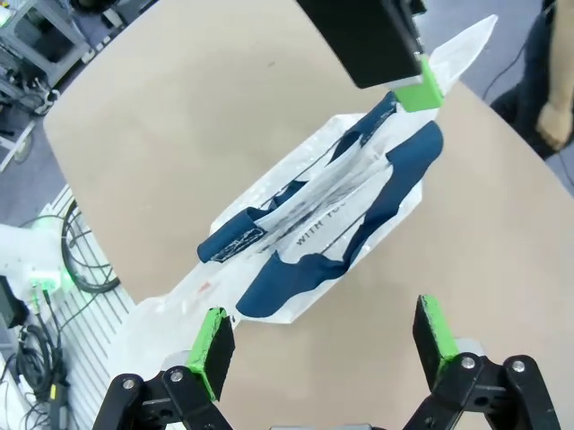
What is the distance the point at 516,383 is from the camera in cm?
6.6

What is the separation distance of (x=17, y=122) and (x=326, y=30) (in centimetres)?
257.8

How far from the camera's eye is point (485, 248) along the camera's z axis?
0.39m

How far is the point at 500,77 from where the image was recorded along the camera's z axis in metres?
1.31

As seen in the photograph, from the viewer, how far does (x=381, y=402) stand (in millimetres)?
379

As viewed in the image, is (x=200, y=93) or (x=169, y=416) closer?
(x=169, y=416)

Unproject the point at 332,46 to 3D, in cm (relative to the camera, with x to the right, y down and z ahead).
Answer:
(1.6, -6.5, 10.6)

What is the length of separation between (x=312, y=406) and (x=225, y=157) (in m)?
0.38

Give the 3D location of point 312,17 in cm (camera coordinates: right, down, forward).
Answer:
(0.9, -7.1, 9.7)

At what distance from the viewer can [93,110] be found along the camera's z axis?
518mm

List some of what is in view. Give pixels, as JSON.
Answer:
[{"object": "bag", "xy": [314, 233]}]

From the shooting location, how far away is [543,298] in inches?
14.24

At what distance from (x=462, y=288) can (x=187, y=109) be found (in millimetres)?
492

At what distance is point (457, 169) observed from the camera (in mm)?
412

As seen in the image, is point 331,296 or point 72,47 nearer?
point 331,296

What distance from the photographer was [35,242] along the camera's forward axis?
565 millimetres

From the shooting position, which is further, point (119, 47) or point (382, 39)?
point (119, 47)

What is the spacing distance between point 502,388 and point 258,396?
397 mm
